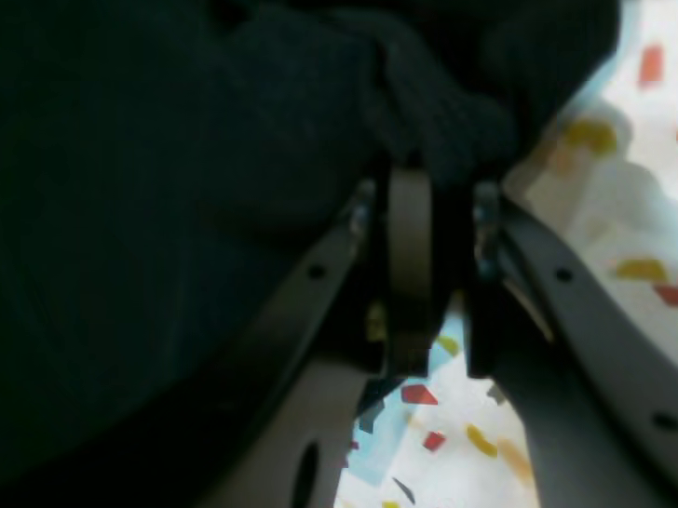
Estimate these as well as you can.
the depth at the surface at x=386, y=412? 18.5 centimetres.
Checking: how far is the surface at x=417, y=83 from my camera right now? 11.6 centimetres.
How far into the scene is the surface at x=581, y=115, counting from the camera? 10.6 centimetres.
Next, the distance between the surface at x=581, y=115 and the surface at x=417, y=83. 3.8 centimetres.
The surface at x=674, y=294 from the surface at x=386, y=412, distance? 10.9 centimetres.
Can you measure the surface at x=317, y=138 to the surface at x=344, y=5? 3.7 centimetres.
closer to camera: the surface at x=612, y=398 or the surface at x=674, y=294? The surface at x=612, y=398.
